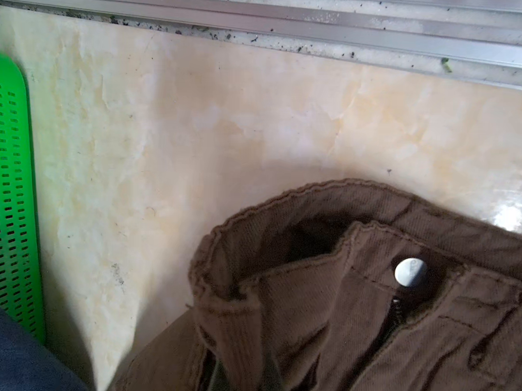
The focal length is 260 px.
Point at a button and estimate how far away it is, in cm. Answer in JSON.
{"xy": [411, 270], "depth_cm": 14.9}
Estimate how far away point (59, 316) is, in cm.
29.7
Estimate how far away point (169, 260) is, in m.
0.224
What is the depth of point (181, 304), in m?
0.226
